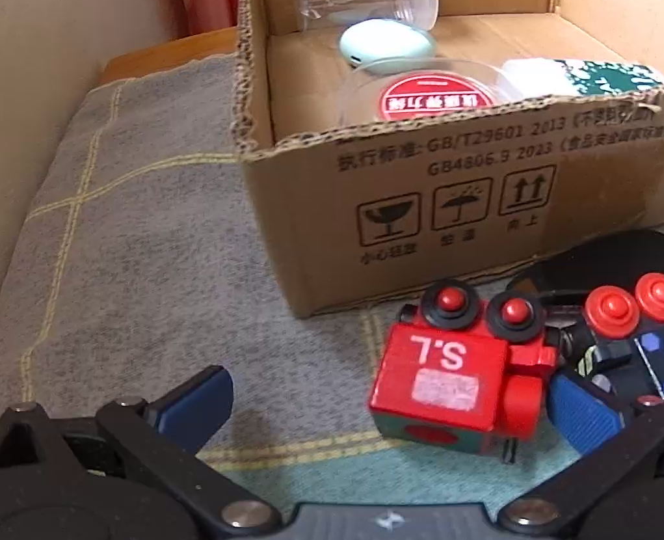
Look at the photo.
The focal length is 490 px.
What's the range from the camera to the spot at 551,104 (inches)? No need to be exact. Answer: 5 in
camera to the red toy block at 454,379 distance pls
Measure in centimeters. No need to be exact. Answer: 13 cm
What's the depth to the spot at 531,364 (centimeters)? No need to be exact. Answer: 13 cm
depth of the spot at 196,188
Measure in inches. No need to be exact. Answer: 9 in
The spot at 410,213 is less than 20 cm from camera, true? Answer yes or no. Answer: yes
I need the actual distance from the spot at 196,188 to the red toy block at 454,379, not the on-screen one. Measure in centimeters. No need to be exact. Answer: 16 cm
